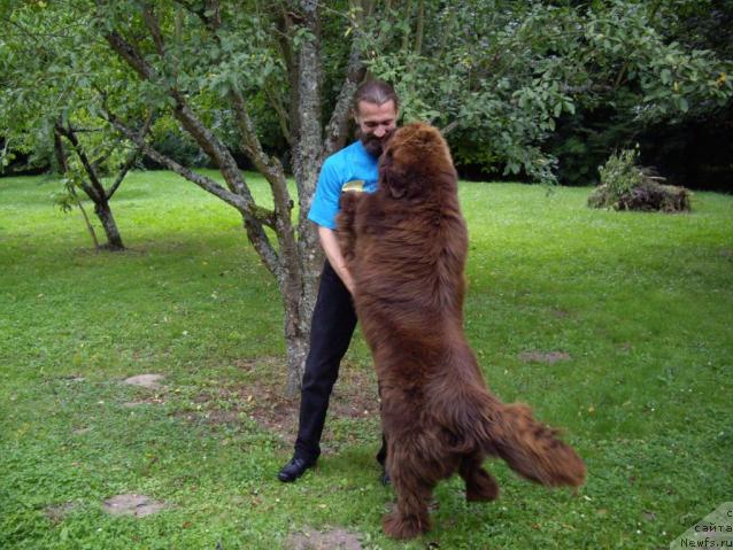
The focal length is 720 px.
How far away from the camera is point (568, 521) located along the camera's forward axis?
380 cm

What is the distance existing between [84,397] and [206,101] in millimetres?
3425

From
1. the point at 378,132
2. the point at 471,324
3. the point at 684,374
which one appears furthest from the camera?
the point at 471,324

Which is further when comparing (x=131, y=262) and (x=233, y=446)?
(x=131, y=262)

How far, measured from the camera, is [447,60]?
5143mm

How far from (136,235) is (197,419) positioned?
9787 mm

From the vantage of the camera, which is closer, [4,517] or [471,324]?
[4,517]

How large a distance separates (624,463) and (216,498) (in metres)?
2.52

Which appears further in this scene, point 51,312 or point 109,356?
point 51,312

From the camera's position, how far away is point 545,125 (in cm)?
505

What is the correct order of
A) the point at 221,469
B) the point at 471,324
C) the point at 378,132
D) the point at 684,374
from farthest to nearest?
the point at 471,324, the point at 684,374, the point at 221,469, the point at 378,132

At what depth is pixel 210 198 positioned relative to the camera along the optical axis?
2114cm

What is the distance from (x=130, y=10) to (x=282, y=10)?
103 cm

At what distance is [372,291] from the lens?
11.4 ft

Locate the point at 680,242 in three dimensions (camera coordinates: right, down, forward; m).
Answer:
(5.53, -0.57, 12.70)

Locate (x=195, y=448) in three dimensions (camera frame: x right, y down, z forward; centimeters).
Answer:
(-113, 115, 477)

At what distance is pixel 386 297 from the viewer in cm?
342

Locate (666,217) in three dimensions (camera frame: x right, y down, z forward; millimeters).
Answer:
(6568, -1256, 15772)

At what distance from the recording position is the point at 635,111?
37.7 feet

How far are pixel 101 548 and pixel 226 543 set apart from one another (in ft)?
2.00

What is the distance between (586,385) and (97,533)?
399 cm

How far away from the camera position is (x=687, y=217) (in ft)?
51.5

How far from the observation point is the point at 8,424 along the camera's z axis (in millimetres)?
5196
